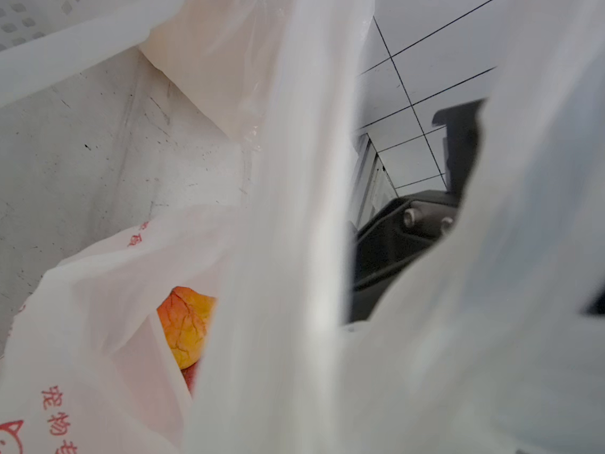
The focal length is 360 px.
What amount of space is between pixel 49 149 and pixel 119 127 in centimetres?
6.1

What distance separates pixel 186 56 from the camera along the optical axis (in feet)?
0.925

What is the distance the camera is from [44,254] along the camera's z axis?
0.705 feet

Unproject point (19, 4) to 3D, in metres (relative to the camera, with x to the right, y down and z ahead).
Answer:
(-0.195, -0.143, 0.234)

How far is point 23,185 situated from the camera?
0.214 m

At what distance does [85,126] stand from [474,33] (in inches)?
20.09

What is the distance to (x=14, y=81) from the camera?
0.137 meters

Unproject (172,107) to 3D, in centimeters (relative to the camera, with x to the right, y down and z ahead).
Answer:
(-12.2, -10.3, 32.9)

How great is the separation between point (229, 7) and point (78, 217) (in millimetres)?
178

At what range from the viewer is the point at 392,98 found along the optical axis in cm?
62.4

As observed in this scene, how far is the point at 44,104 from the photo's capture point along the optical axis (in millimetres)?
236

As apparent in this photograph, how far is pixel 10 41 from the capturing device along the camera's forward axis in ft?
0.734

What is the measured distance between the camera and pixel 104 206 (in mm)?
256

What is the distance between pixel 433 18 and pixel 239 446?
594 millimetres

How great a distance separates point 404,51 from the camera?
577 millimetres

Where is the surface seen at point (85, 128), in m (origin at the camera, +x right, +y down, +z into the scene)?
(-0.164, -0.070, 0.257)
